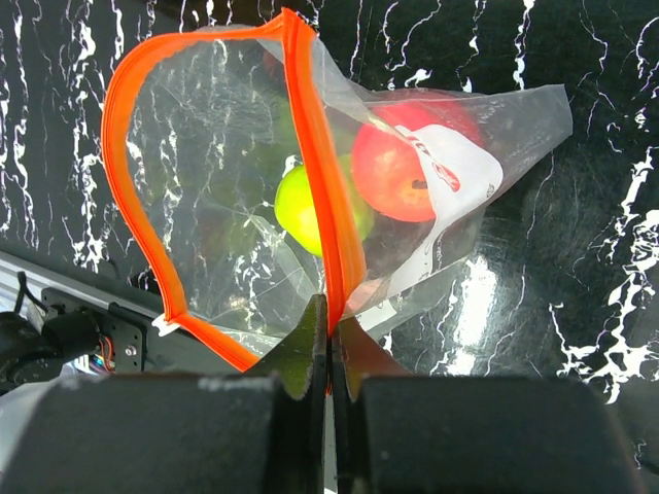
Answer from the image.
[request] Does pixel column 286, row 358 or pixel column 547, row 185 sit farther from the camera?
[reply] pixel column 547, row 185
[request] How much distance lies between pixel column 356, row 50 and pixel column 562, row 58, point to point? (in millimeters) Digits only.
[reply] 167
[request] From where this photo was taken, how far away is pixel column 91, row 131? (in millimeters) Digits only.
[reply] 503
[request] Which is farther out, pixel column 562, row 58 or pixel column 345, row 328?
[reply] pixel column 562, row 58
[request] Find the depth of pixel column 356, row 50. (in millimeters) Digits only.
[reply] 359
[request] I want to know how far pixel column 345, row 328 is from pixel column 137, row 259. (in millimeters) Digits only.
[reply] 480
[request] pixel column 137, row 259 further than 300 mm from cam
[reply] yes
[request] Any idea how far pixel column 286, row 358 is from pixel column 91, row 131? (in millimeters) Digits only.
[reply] 539
